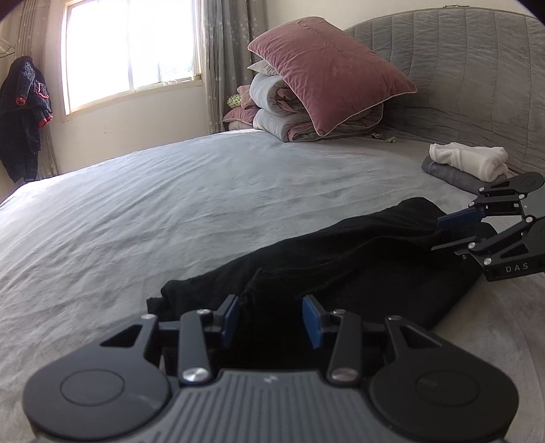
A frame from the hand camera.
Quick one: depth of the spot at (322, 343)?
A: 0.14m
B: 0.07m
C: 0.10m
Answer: C: 0.10m
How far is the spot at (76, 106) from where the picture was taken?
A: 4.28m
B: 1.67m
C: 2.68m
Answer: B: 1.67m
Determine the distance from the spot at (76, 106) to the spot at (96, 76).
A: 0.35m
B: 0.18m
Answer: A: 0.35m
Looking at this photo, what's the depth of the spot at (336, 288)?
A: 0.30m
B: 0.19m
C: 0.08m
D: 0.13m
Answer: B: 0.19m
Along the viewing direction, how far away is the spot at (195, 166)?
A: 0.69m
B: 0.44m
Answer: A: 0.69m
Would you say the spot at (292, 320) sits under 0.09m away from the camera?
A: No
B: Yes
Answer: A: No
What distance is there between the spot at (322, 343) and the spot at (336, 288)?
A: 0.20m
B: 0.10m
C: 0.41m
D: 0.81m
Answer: B: 0.10m
